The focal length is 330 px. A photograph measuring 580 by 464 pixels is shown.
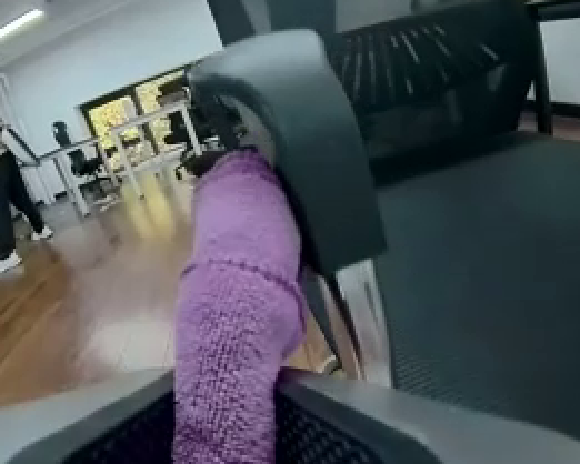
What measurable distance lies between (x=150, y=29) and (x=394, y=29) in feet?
15.964

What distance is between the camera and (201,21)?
161.92 inches

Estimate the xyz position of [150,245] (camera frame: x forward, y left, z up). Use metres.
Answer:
(1.795, 0.790, -0.085)

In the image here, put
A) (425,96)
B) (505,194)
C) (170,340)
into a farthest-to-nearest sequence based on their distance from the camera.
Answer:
(170,340) > (425,96) > (505,194)

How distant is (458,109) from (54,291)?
1889 mm

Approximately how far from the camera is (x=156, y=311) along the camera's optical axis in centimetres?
115.3

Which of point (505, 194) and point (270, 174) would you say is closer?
point (270, 174)

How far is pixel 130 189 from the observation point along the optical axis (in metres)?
3.675

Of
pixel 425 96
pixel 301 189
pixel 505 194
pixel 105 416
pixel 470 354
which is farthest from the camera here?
pixel 425 96

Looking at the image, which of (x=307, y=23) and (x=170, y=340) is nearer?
(x=307, y=23)

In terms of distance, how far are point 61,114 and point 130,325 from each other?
15.272 feet

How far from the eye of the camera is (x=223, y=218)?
100 mm

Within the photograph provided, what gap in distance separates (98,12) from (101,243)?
3.529 m

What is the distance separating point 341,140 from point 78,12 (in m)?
5.187

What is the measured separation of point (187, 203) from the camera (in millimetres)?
2398

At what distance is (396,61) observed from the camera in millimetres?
429

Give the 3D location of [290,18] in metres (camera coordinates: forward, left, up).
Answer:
(0.386, -0.008, 0.273)

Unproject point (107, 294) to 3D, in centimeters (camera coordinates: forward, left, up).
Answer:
(136.3, 81.0, -29.6)

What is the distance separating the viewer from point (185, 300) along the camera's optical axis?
9.1 cm

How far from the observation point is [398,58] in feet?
1.408

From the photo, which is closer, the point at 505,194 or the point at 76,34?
the point at 505,194

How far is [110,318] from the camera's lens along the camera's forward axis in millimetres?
1171

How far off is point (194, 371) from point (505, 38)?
59.2cm
